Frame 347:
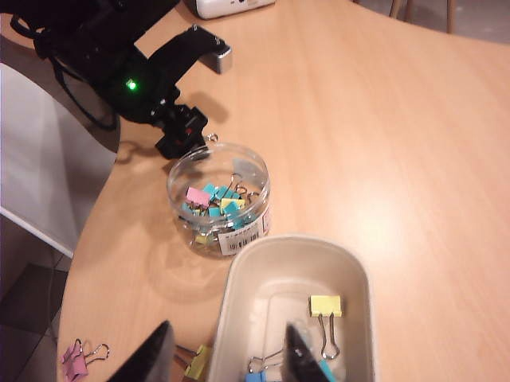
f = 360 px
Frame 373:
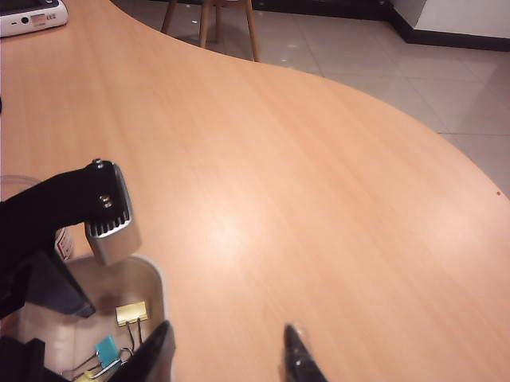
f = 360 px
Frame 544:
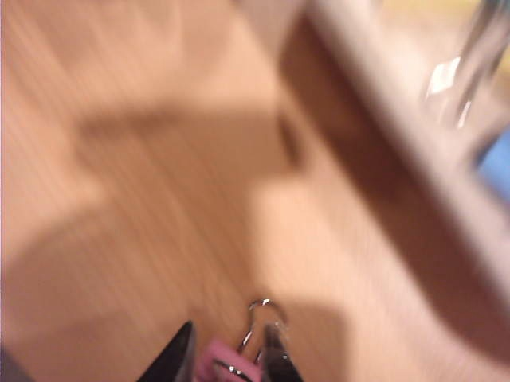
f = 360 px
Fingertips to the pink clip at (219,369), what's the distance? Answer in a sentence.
Right now, the pink clip at (219,369) is 3.8 cm from the gripper tips.
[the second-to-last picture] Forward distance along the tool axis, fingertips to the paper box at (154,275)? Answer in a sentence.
Moving straight along its axis, the tool tip reaches the level of the paper box at (154,275) after 17.8 cm.
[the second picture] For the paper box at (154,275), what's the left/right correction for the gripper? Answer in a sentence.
The side offset from the fingertips to the paper box at (154,275) works out to 9.1 cm left.
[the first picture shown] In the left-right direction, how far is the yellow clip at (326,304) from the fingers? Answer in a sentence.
With respect to the gripper tips, the lateral displacement of the yellow clip at (326,304) is 6.2 cm right.
